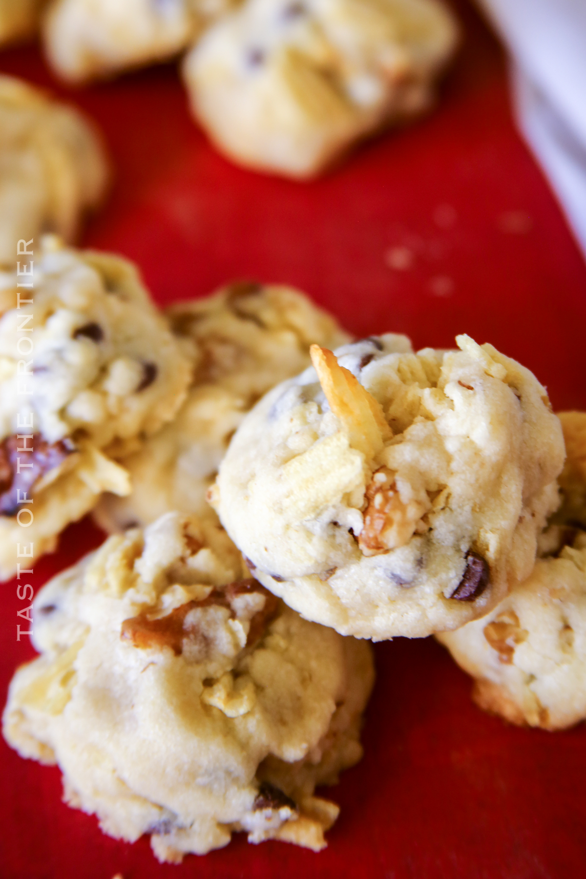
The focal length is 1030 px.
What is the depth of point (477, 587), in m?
0.16
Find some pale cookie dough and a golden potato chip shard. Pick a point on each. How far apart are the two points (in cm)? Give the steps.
Pale cookie dough: at (394, 485), depth ≈ 15.6 cm
Golden potato chip shard: at (350, 404), depth ≈ 15.8 cm
Difference across the image ≈ 1.4 cm
Depth difference = 15.8 - 15.6 = 0.2 cm
Distance = sqrt(difference across the image^2 + depth difference^2) = sqrt(1.4^2 + 0.2^2) = 1.4 cm
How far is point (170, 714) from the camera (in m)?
0.17
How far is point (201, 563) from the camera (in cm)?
18.8
